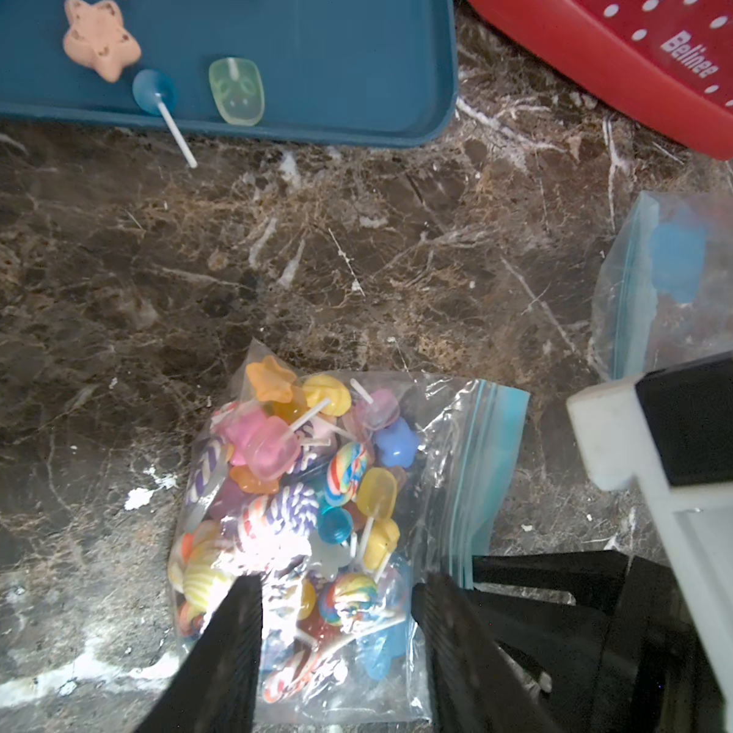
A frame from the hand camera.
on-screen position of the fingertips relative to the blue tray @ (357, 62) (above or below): below
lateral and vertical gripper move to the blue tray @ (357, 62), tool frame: right 0.008 m, up 0.121 m
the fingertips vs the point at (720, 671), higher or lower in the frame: higher
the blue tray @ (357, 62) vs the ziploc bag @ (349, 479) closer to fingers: the ziploc bag
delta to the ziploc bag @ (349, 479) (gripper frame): right 0.003 m, down 0.033 m, forward 0.075 m
